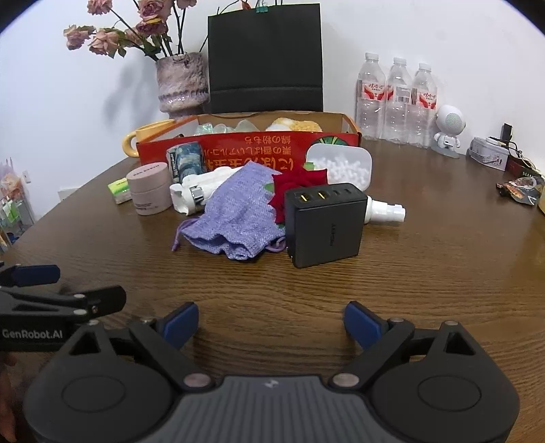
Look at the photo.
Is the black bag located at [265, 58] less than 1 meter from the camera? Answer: yes
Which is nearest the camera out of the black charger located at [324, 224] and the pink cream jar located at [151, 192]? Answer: the black charger
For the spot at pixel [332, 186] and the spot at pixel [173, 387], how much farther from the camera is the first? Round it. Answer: approx. 0.13 meters
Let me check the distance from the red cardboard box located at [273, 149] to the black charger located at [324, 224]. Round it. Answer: approx. 0.17 meters
